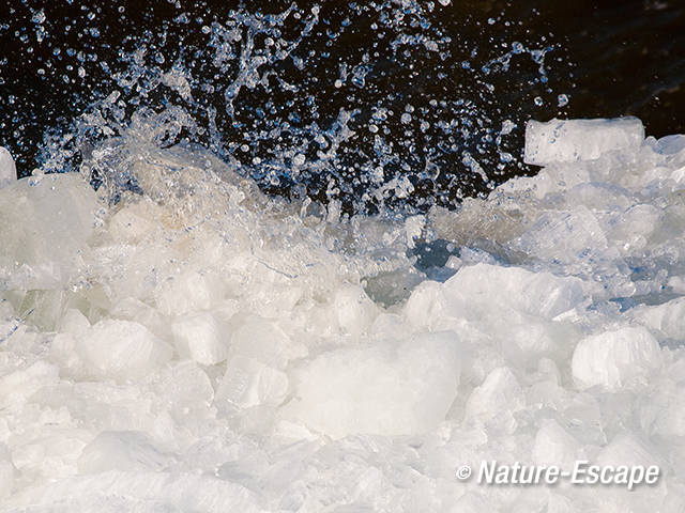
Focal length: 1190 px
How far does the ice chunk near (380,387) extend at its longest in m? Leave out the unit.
0.29
